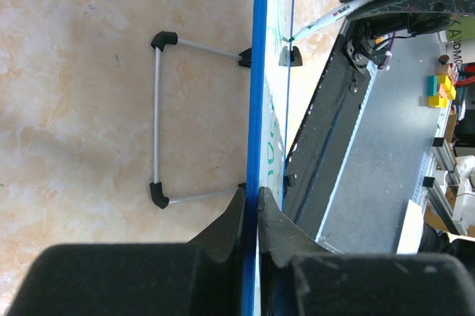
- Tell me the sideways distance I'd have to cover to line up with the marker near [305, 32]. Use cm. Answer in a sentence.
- Centering the tool tip on the marker near [305, 32] calls for a sideways translation of 5.1 centimetres right.
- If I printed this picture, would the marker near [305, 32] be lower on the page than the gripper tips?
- No.
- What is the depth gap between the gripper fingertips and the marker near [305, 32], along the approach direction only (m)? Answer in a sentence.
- The along-axis distance from the fingertips to the marker near [305, 32] works out to 0.190 metres.
